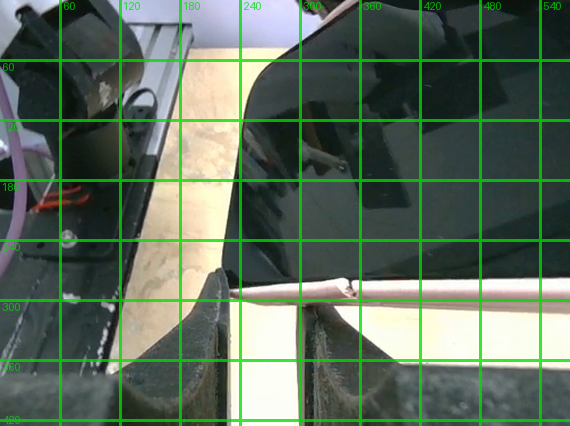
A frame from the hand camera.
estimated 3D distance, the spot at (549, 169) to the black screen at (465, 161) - 1.5 cm
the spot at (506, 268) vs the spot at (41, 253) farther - the spot at (41, 253)
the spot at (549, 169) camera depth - 7.4 cm
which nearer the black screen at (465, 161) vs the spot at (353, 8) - the black screen at (465, 161)
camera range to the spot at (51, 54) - 31.4 cm
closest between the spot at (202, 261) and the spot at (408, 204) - the spot at (408, 204)
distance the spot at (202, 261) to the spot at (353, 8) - 27.7 cm
